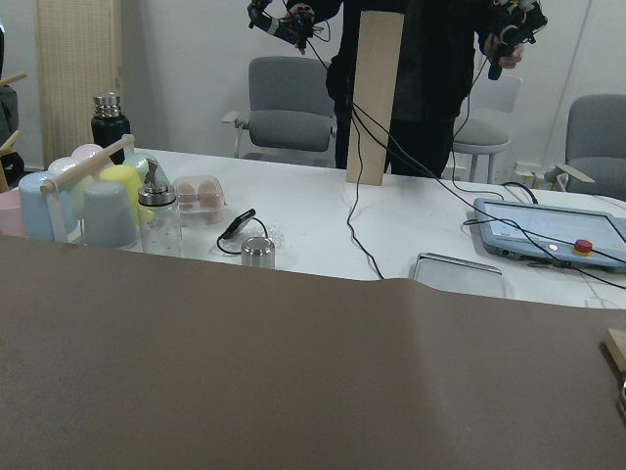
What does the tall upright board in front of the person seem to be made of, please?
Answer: Light-coloured wood
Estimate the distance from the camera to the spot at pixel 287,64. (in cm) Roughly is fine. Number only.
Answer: 212
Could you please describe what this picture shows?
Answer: A person in dark clothes stands behind a white table holding colourful cups on a rack, a glass jar, a metal tray and a light blue device, with a large brown surface in the foreground and grey chairs behind.
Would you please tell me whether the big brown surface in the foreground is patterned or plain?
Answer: It looks plain, with no bold pattern on it.
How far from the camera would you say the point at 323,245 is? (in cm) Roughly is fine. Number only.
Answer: 88
